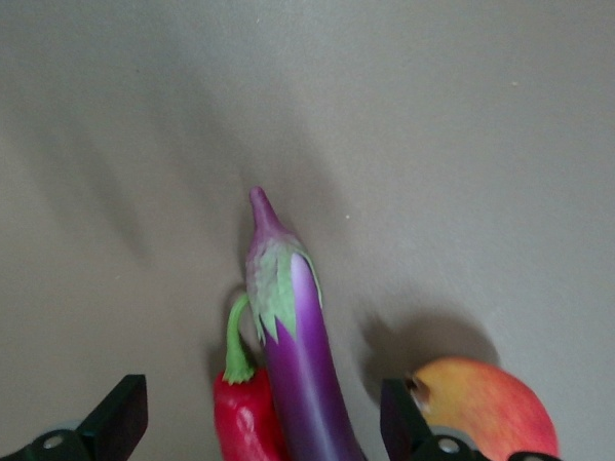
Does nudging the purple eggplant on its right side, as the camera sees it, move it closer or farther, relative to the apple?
Farther

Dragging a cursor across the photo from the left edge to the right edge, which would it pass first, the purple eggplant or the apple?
The purple eggplant

